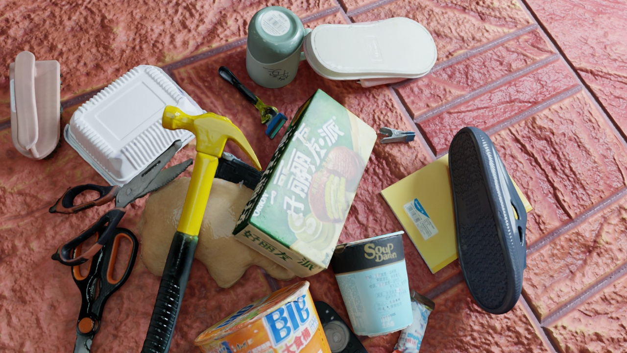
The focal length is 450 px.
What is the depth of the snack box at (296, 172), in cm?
60.6
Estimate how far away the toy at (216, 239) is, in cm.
59.8
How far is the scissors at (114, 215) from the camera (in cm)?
58.0
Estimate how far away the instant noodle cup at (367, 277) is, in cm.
59.5
